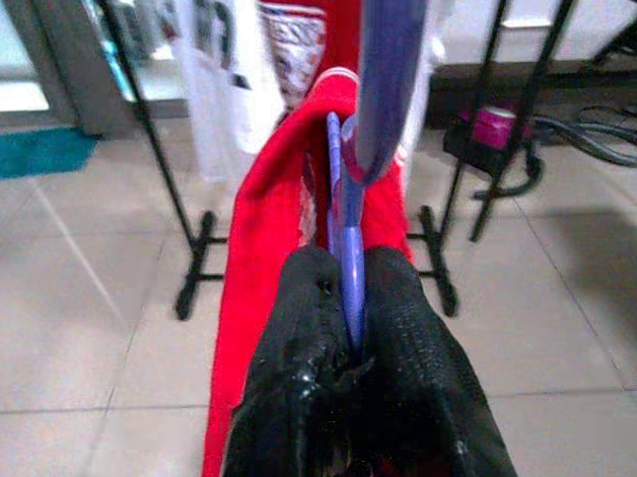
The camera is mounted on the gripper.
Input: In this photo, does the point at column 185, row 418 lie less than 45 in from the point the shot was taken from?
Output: yes
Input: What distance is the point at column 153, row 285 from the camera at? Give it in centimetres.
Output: 102.6 cm
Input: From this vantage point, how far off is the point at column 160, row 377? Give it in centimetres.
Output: 86.4 cm
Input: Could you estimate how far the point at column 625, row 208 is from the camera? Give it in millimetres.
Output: 1161 mm
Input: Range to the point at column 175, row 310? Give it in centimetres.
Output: 95.7 cm
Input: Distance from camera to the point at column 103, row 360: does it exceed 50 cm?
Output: yes
